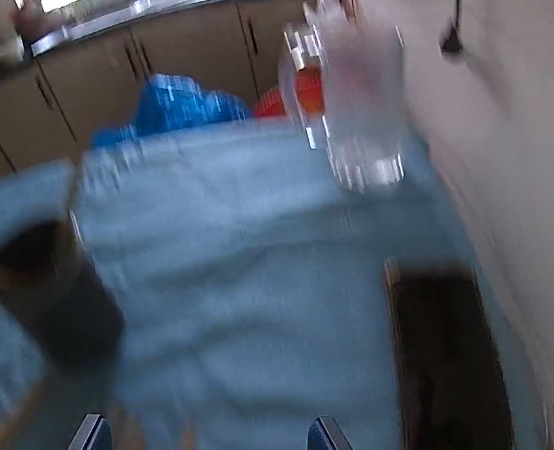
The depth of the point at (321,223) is 36.6 centimeters.
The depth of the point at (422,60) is 68.5 centimeters.
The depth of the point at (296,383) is 25.1 centimeters.
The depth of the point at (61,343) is 24.3 centimeters.
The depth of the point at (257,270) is 33.0 centimeters.
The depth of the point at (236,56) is 130.4 centimeters.
